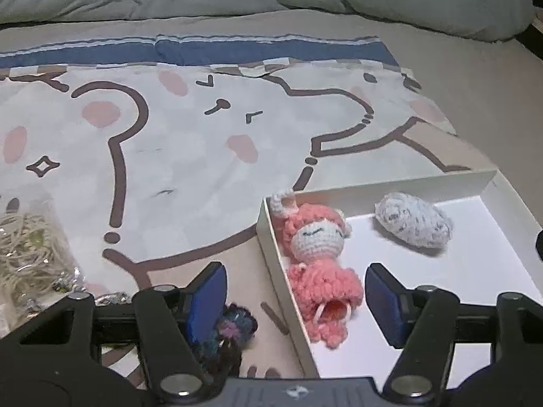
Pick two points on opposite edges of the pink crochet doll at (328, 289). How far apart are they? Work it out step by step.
Physical span ≈ 12.3 cm
Opposite edges: (306, 204), (342, 341)
Span in pixels = sqrt((342 - 306)^2 + (341 - 204)^2) = 142 px
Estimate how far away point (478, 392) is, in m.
0.05
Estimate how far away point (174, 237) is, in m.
0.34
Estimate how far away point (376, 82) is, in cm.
58.3
